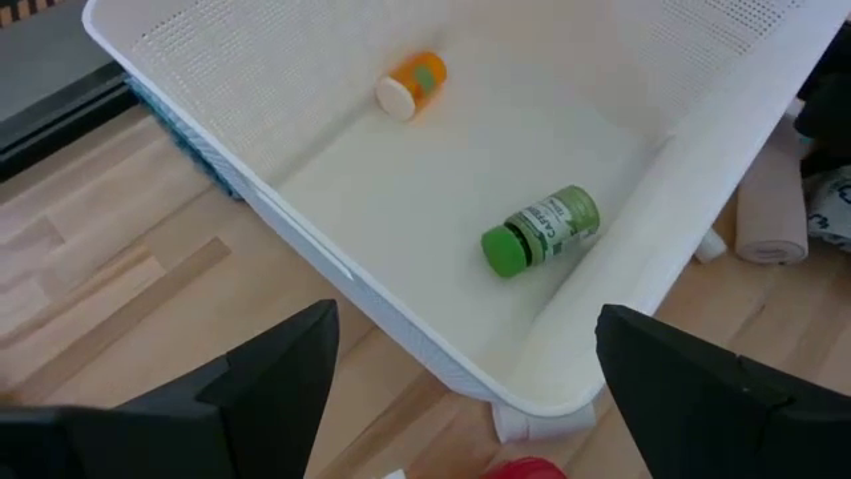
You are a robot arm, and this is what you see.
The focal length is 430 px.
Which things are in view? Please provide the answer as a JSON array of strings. ["white perforated basket", "orange pill bottle with white cap", "green catnip bottle", "black gripper fingers", "wooden surface", "beige rolled material", "red object"]
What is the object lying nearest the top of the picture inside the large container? An orange pill bottle
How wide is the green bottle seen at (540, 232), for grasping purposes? roughly 4.8 centimetres
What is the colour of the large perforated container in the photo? White
